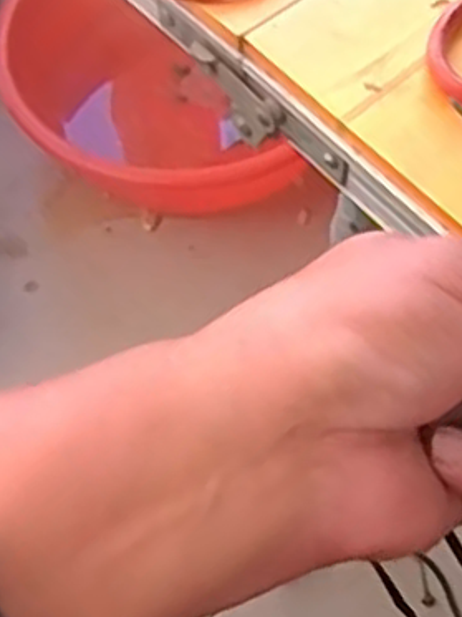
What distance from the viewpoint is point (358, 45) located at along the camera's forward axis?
1.407 ft

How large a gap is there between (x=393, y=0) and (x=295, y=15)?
0.146 ft

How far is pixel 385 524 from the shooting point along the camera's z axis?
0.827 ft

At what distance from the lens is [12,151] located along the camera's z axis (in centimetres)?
109.9

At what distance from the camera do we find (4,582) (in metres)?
0.233

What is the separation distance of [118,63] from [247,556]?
3.163 ft

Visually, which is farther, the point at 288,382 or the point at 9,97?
the point at 9,97

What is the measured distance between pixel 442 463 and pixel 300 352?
0.059 metres

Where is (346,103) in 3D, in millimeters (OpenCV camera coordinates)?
(48, -86, 413)

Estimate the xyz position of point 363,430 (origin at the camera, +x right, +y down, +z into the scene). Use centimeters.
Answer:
(3.3, 3.0, 24.6)

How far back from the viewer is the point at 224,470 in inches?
9.52

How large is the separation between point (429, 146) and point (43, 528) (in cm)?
23.9

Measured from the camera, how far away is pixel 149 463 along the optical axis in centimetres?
23.9

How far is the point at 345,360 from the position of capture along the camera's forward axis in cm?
24.1

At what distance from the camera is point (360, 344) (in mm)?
242

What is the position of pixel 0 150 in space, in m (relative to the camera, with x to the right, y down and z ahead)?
(-0.250, -0.173, 1.106)

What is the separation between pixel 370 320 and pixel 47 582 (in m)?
0.097

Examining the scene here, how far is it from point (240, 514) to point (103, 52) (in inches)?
37.61

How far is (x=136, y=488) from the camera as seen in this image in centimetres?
23.8
